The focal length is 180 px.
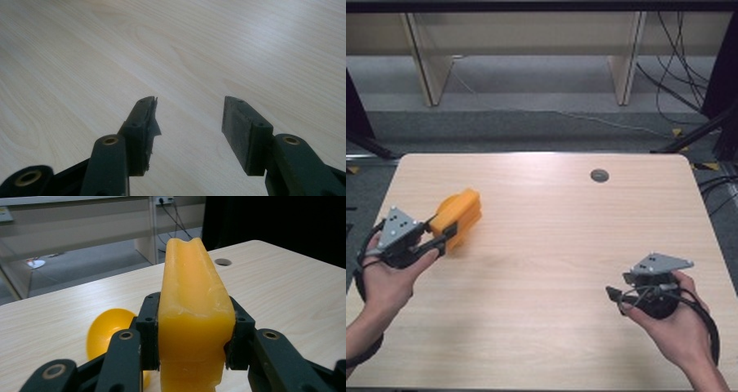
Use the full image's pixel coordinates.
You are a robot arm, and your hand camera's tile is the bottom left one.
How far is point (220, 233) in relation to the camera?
1479mm

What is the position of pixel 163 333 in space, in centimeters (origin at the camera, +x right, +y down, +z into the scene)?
(-0.4, 1.6, 7.2)

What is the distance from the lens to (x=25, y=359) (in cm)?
26.3

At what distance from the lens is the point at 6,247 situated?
124.3 centimetres

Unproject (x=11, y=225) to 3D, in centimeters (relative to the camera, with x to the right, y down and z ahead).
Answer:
(-109.1, -46.5, 118.6)

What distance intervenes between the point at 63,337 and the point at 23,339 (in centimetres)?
6.6

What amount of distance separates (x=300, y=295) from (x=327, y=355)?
161mm

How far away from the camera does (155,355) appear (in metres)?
0.076

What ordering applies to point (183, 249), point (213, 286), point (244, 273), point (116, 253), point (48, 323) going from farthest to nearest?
point (116, 253)
point (244, 273)
point (48, 323)
point (183, 249)
point (213, 286)

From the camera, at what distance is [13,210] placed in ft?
3.780

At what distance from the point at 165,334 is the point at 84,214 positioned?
156.8cm

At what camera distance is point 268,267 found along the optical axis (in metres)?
0.506

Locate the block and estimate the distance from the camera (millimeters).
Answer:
(193, 314), 70 millimeters

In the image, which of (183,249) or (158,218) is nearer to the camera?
(183,249)

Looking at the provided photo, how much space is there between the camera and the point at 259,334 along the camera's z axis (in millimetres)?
69

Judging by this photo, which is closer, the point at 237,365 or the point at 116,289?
the point at 237,365

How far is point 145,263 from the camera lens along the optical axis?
2.105m

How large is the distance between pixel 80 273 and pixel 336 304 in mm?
2115
